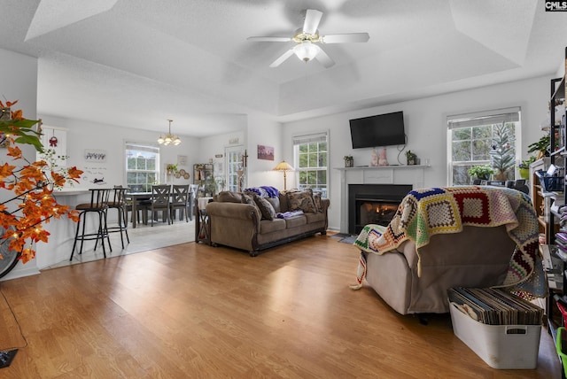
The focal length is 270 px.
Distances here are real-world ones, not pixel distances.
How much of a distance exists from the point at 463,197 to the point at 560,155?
0.73m

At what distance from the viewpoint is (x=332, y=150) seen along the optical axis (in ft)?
18.5

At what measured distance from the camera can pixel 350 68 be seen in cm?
446

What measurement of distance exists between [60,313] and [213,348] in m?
1.39

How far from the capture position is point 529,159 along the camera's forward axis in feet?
11.0

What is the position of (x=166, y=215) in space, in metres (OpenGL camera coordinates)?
(-3.07, -0.69, -7.02)

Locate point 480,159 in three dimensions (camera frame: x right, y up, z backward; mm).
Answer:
(3027, 456, -4098)

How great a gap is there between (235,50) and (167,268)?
3.11 meters

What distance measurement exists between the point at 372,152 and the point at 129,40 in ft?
13.6

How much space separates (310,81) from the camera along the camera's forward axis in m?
4.95

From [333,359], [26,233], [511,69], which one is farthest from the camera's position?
[511,69]

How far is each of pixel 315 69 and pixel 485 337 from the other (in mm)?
4299

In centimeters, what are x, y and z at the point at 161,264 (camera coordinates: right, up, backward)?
(-152, -93, -333)

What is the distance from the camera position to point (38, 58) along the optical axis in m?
3.16

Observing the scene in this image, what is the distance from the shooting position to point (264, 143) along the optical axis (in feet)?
19.4

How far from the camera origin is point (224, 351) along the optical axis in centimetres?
162

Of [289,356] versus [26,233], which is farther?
[289,356]

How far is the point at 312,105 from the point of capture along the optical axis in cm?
511

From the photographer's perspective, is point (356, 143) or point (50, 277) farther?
point (356, 143)

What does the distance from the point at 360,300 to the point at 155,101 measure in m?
4.75

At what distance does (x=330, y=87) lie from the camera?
4801 mm

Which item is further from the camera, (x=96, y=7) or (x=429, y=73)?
(x=429, y=73)

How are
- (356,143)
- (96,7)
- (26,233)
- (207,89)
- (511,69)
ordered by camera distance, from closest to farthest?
(26,233) → (96,7) → (511,69) → (207,89) → (356,143)
